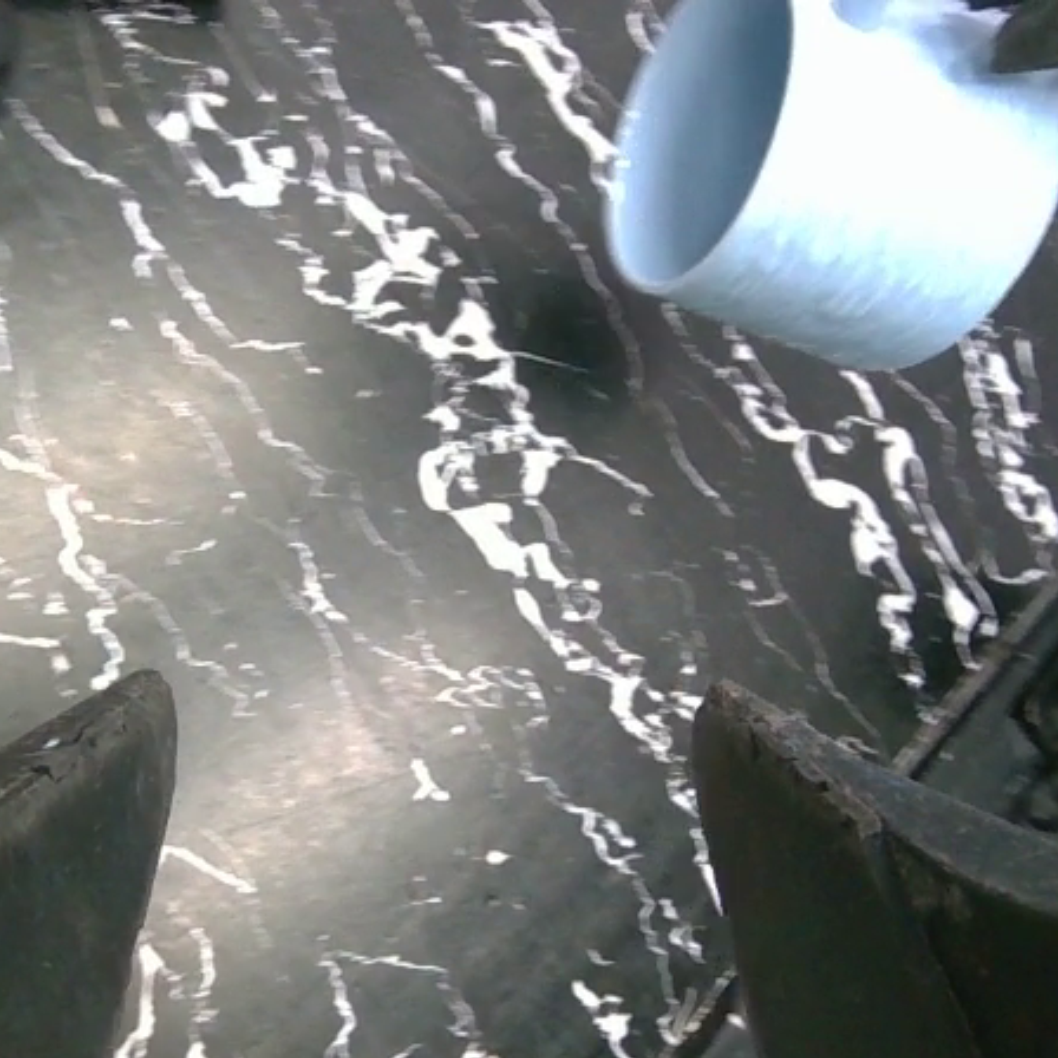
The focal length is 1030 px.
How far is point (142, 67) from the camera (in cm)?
30.6
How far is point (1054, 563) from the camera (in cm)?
48.1
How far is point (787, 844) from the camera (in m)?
0.11
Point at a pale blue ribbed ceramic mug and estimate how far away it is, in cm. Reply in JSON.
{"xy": [837, 187], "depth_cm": 24.7}
